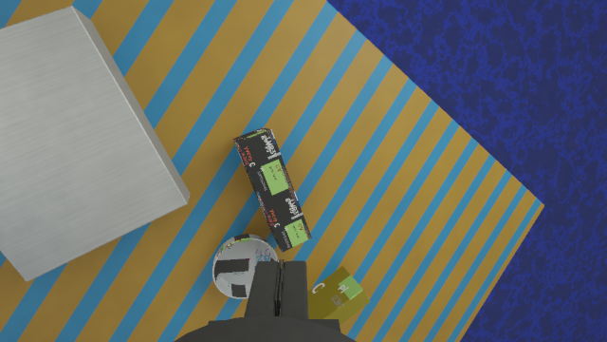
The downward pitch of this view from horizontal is 70 deg.
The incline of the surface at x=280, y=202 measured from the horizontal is 0 deg.
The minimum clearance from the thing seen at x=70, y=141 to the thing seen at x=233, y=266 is 5 centimetres.
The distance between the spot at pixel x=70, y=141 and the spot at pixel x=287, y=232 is 17 centimetres.
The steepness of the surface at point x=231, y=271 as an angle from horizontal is 0 deg.
